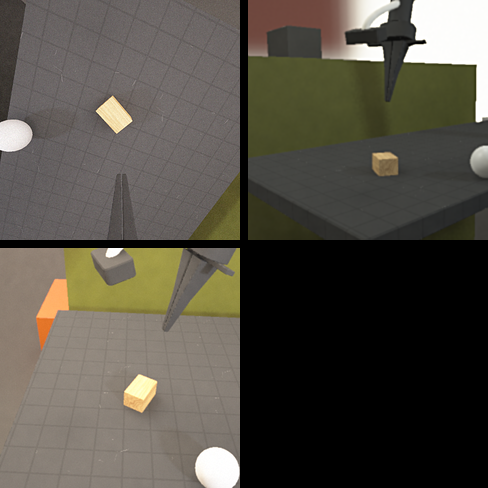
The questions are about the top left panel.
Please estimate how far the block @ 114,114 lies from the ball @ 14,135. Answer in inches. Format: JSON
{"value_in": 6.6}
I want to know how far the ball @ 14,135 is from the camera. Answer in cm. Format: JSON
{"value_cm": 20.2}
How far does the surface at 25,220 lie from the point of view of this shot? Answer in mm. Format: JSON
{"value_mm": 313}
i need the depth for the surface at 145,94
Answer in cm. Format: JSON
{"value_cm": 23.4}
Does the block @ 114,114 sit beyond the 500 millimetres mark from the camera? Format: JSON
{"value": false}
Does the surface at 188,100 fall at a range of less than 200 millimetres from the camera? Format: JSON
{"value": false}
